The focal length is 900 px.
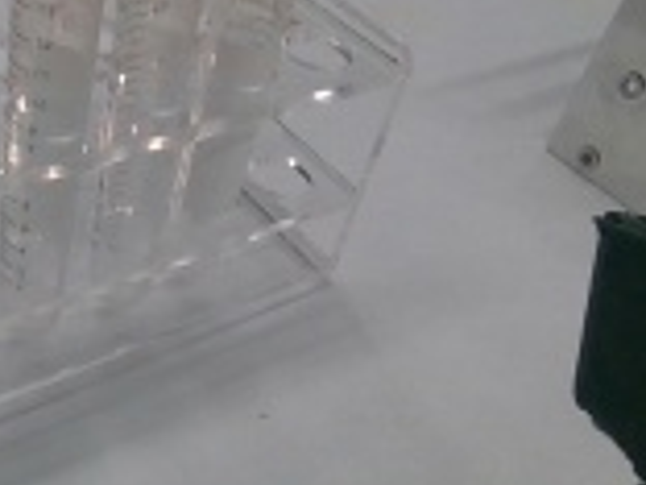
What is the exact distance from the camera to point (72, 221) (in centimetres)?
18.6

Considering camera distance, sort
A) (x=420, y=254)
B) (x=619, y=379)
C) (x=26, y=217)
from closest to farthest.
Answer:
(x=619, y=379)
(x=26, y=217)
(x=420, y=254)

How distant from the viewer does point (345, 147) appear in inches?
12.09

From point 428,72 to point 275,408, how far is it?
19.1cm

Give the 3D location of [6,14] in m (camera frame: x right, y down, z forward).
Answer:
(-0.071, -0.051, 0.194)

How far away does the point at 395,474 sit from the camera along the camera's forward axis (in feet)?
0.717

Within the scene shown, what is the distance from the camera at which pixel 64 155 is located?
16.8 cm

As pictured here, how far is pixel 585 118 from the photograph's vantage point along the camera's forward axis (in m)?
0.330

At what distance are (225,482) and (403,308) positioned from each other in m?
0.082

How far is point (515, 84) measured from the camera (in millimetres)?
380

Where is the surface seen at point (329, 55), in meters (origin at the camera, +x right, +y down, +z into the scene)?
(0.001, -0.044, 0.216)

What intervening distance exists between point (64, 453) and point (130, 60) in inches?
3.52

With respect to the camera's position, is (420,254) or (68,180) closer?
(68,180)

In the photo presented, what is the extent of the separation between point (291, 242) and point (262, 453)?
71 millimetres

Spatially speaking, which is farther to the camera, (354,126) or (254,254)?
(354,126)

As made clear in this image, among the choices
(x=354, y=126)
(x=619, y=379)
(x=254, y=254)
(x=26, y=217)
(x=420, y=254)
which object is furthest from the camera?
(x=354, y=126)

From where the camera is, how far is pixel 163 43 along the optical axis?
0.174 metres

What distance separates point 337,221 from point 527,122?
112mm

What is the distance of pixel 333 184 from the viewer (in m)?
0.241

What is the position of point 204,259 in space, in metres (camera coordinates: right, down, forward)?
(-0.030, 0.004, 0.225)

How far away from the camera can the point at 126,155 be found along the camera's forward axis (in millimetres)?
177

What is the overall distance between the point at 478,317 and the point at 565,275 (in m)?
0.041

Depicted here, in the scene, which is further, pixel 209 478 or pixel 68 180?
pixel 209 478
